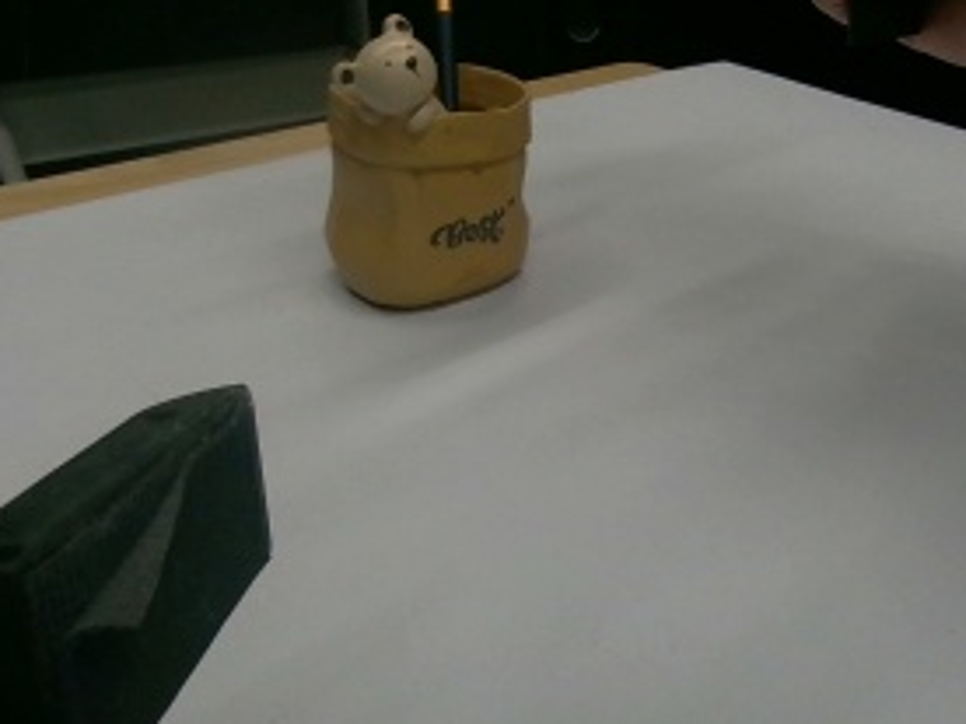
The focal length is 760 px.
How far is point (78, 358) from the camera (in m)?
0.27
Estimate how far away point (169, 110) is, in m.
1.58
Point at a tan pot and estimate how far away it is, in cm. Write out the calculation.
Position in the image: (432, 204)
Endpoints: (428, 50), (428, 306)
Apparent span = 306 - 50 = 256 px
Real span: about 9.5 cm
Depth = focal length * real span / apparent span = 760 * 9.5 / 256 = 28.2 cm
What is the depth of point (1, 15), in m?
1.32
